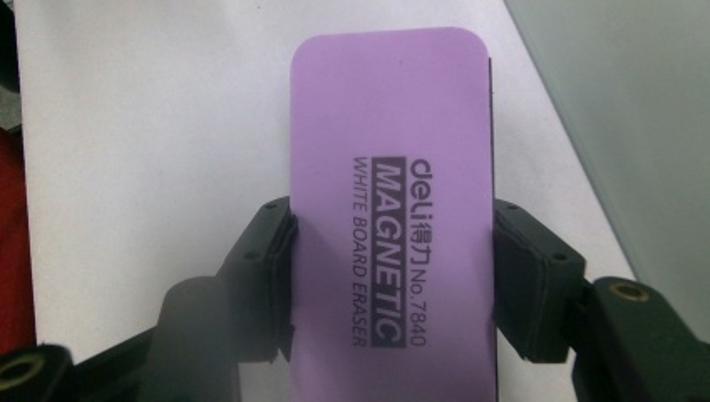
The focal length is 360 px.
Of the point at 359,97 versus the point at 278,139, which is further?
the point at 278,139

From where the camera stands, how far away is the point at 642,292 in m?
0.062

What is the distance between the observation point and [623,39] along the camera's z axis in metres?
0.108

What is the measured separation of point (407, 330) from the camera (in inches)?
2.97

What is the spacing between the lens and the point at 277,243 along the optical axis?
7.4cm

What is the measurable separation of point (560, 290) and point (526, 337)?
11mm

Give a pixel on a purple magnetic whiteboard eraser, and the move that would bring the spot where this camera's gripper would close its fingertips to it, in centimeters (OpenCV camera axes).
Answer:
[389,208], offset (-0.1, -0.7, -3.3)

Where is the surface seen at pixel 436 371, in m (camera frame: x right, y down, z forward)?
(0.017, 0.035, 0.074)

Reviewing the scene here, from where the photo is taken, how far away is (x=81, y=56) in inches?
6.06

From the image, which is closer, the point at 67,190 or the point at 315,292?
the point at 315,292

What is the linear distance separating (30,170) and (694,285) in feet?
0.759

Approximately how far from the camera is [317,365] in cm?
7.8

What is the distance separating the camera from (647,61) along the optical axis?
4.08 inches

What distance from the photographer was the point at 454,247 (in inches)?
3.02

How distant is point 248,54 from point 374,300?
11.7 centimetres

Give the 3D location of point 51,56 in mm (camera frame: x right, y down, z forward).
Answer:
(-130, -63, 155)

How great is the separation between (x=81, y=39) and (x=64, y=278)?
4.02 inches

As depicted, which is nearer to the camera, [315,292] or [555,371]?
[315,292]
